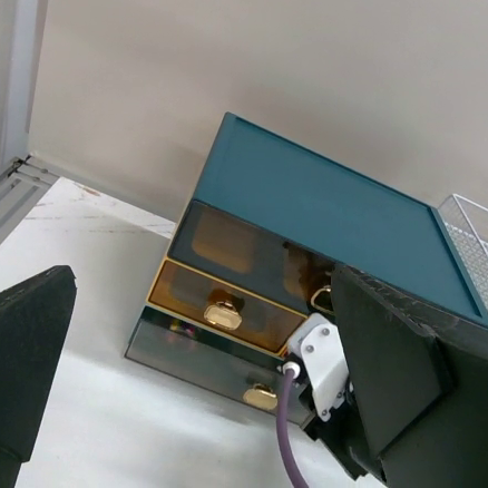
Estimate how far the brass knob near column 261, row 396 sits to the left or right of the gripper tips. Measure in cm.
5.8 centimetres right, approximately.

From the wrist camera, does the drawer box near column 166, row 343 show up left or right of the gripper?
Left, no doubt.

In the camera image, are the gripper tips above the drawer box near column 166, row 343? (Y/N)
Y.

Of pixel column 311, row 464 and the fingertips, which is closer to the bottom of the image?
Pixel column 311, row 464 is nearer the bottom of the image than the fingertips.

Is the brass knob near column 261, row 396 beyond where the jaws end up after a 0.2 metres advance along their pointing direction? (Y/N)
N.

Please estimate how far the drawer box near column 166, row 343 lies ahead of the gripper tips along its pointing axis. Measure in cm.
13.2 centimetres in the pointing direction.

